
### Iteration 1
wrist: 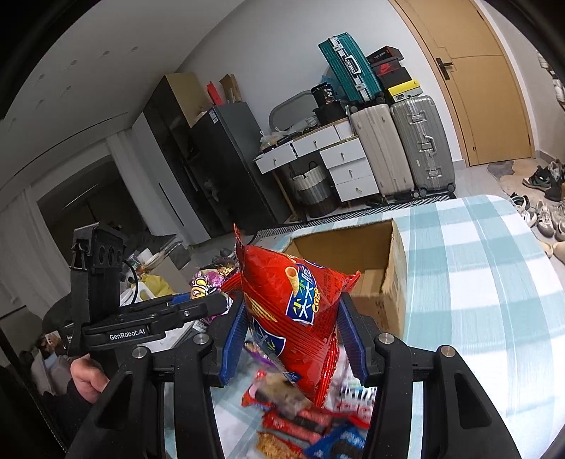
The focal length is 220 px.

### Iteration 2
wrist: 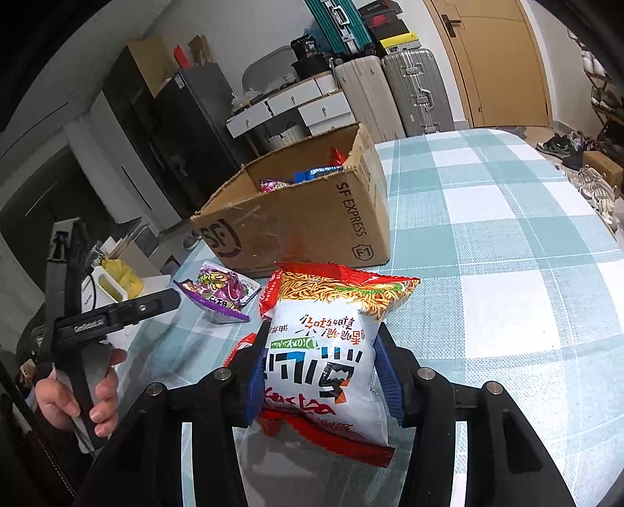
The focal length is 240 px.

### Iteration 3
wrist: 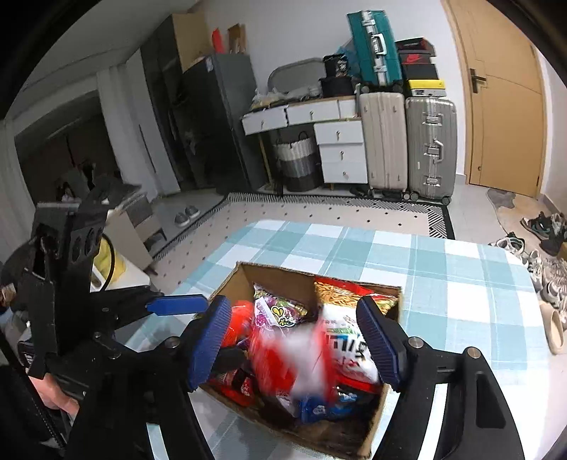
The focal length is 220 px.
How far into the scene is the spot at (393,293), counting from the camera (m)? 0.20 m.
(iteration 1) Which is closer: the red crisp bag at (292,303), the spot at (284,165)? The red crisp bag at (292,303).
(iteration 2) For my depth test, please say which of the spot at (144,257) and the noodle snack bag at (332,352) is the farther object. The spot at (144,257).
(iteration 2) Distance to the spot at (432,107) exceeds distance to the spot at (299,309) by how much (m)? 1.37 m.
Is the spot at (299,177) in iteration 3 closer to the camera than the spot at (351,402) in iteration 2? No.
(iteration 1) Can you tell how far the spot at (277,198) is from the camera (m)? 2.37 m.
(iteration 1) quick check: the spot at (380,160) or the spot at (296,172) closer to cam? The spot at (380,160).
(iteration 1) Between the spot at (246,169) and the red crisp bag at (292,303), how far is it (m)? 2.18 m.
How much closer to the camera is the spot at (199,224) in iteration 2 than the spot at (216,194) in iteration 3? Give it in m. 2.22 m.
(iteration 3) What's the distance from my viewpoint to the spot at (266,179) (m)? 2.25 m.
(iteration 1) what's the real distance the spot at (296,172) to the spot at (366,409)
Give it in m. 2.32 m.
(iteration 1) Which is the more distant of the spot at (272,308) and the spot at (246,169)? The spot at (246,169).
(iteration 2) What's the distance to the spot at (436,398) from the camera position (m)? 0.06 m.
